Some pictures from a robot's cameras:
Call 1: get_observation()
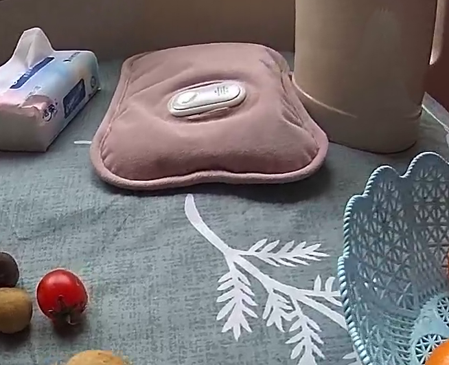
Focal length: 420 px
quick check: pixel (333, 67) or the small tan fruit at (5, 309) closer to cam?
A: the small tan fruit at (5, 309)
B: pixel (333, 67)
A
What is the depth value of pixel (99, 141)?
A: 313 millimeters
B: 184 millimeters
A
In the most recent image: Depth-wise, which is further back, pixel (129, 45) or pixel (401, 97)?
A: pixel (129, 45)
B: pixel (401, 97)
A
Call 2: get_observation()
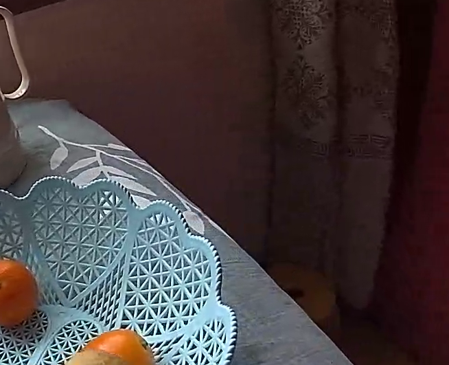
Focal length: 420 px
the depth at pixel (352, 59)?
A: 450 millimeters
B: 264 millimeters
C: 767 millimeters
C
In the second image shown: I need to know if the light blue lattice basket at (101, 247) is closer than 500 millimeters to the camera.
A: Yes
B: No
A
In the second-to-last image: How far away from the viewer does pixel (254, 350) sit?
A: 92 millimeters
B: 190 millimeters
B
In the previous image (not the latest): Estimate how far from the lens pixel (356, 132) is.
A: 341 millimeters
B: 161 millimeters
A
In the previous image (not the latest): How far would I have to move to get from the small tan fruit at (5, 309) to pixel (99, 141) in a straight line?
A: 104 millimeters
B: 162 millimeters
B
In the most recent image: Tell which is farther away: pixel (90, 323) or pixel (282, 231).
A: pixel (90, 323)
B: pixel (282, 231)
B
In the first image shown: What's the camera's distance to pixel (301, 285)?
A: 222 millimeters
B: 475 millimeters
A
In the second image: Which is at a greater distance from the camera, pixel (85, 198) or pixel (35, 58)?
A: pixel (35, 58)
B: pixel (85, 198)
A
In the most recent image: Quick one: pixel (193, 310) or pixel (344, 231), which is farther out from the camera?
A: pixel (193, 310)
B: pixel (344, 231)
B
